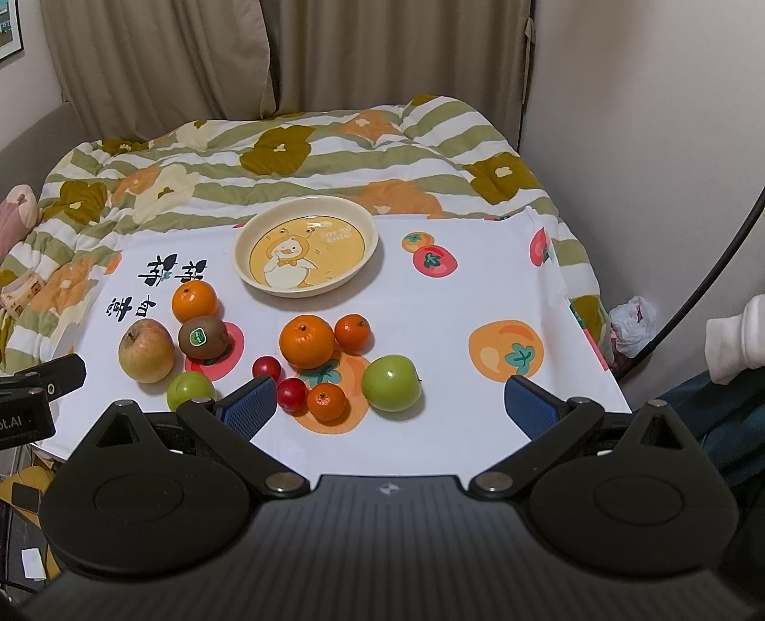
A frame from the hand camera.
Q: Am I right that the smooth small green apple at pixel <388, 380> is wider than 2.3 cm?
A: Yes.
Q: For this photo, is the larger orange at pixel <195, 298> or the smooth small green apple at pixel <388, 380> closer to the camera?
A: The smooth small green apple.
